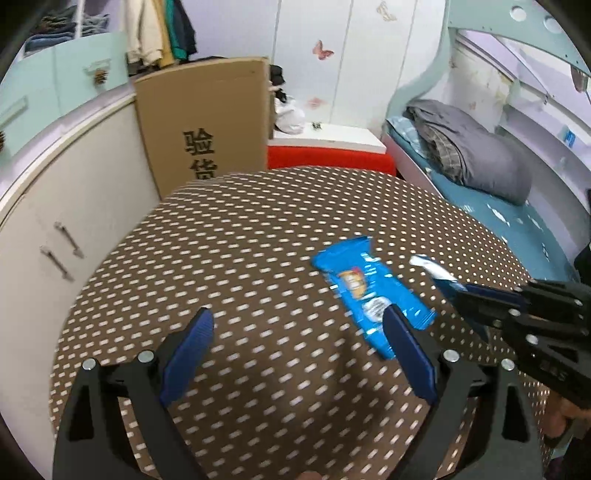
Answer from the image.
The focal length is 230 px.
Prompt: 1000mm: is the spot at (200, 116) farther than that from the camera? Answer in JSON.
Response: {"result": false}

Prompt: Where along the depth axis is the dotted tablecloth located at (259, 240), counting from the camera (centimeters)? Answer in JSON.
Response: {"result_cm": 19.9}

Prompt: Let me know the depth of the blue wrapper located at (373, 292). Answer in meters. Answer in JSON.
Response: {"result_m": 0.167}

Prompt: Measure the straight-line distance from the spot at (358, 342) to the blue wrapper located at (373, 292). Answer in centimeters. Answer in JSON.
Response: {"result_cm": 4.2}

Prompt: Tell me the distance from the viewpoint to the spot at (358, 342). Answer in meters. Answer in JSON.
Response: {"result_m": 0.144}

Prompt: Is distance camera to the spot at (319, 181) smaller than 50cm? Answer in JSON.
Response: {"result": true}

